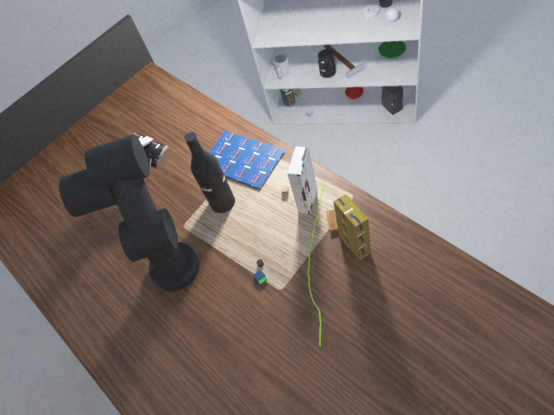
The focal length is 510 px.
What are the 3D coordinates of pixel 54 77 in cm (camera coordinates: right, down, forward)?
(-74.1, -43.3, 166.7)

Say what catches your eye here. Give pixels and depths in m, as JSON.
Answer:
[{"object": "book", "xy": [246, 159], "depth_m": 1.561}, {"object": "box", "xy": [302, 179], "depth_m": 1.298}, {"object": "bottle", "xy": [209, 176], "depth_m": 1.335}]

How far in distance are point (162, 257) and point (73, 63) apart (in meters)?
0.843

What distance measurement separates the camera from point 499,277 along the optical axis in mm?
1233

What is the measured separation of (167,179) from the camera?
1.588 meters

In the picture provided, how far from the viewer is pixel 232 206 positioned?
4.853 ft

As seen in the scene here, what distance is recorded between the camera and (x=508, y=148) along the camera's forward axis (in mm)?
2508

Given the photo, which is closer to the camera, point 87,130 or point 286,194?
point 286,194

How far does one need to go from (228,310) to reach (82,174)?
49.7cm

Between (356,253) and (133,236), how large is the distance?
554 millimetres

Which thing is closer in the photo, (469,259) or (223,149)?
(469,259)

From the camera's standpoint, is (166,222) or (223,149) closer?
(166,222)

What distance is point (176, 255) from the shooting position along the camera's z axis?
1311 mm

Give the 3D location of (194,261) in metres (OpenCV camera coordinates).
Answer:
(-0.222, 0.146, 1.370)

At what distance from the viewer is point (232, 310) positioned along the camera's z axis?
4.301 ft

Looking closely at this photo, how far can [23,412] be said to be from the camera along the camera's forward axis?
2.232 meters

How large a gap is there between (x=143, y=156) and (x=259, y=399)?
0.632 meters

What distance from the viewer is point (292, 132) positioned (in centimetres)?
282.2
